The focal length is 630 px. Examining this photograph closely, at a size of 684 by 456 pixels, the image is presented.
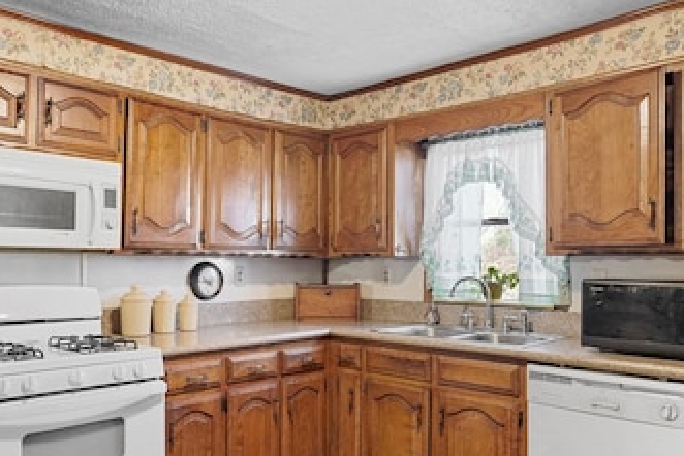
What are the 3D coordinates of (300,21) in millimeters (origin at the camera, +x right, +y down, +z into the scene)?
(-202, -946, 2943)

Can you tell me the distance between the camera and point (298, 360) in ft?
10.9

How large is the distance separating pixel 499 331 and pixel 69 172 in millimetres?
2355

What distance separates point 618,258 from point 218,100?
2.26 m

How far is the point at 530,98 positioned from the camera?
3.28 metres

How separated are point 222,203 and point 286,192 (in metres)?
0.51

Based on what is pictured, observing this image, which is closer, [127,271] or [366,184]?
[127,271]

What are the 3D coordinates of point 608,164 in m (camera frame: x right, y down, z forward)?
(1.17, -0.28, 2.96)

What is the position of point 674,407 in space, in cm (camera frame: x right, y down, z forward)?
(120, 66, 240)

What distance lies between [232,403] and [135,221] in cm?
101

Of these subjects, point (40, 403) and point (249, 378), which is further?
point (249, 378)

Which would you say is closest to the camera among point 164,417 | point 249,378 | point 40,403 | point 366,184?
point 40,403

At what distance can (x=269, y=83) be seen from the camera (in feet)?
12.8

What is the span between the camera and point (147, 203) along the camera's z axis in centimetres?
308

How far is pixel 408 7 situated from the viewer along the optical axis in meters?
2.82

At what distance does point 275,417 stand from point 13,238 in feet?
5.08

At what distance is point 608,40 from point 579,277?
44.9 inches

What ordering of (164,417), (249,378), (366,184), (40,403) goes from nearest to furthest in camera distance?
(40,403)
(164,417)
(249,378)
(366,184)

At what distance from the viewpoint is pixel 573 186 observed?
306 cm

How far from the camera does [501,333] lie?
11.4ft

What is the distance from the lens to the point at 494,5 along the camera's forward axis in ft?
9.33

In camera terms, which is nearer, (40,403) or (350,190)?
(40,403)

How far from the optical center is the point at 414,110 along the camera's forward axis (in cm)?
382
